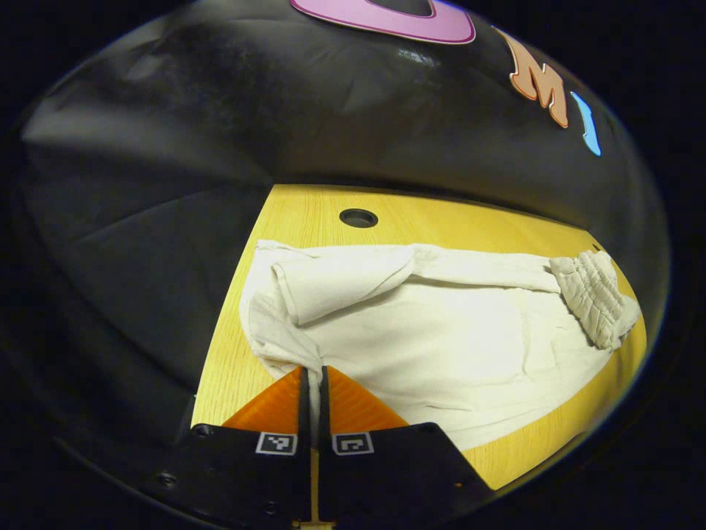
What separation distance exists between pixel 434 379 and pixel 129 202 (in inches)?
17.16

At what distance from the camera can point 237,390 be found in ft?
0.410

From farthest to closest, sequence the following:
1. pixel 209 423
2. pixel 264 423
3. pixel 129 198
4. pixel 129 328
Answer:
pixel 129 328, pixel 129 198, pixel 209 423, pixel 264 423

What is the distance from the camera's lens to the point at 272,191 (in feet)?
1.249

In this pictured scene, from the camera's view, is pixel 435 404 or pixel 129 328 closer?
pixel 435 404

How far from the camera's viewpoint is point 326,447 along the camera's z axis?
2.32 inches

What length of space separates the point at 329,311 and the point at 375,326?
38mm

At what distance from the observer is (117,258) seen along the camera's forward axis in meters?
0.230

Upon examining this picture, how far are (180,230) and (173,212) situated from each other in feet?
0.127

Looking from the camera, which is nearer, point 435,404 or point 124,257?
point 435,404

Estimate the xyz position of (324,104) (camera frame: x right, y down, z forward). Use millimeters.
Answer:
(-29, -264, 266)

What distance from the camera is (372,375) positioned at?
5.65 inches

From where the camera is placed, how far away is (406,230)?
1.080 feet

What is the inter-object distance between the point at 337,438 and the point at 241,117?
15.67 inches

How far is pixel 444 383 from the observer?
0.456ft

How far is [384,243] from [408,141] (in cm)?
21.1

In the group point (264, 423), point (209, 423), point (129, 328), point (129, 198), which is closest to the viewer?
point (264, 423)

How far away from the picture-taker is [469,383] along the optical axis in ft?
0.459

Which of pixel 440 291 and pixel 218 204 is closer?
pixel 440 291

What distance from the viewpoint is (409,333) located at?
0.567ft

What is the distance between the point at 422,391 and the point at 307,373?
8.1 centimetres

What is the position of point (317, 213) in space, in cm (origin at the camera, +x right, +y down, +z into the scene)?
(-5.1, -8.7, 33.6)

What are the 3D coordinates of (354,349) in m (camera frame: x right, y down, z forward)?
(0.002, 0.068, 0.159)
